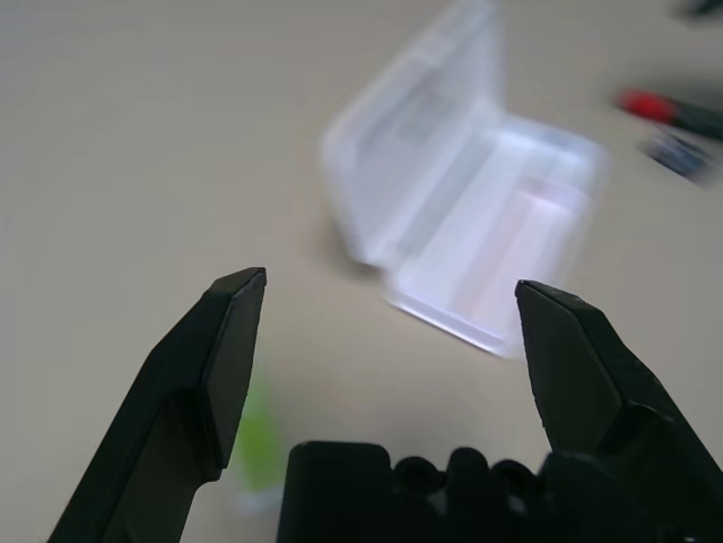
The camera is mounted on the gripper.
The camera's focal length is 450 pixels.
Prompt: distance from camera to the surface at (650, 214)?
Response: It's 29.3 cm away.

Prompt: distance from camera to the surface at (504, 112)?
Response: It's 35.8 cm away.

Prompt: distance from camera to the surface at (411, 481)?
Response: It's 6.4 cm away.

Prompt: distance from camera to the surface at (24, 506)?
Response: It's 19.6 cm away.

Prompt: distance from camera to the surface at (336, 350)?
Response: It's 24.0 cm away.

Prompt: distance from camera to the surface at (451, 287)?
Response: It's 25.5 cm away.

